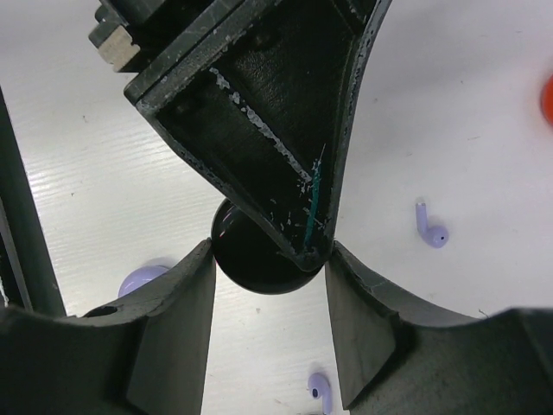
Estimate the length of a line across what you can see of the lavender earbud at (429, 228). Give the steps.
Physical span ≈ 2.8 cm
Edge pixels: (415, 211), (443, 245)
Span in pixels = √((443 - 415)² + (245 - 211)²) = 44 px
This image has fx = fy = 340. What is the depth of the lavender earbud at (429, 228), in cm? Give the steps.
Depth = focal length · physical span / span in pixels = 340 · 2.8 / 44 = 21.6 cm
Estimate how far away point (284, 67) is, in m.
0.095
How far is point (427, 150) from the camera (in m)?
0.229
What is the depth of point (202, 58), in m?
0.086
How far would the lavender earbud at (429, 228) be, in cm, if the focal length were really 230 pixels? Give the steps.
Depth = focal length · physical span / span in pixels = 230 · 2.8 / 44 = 14.6 cm
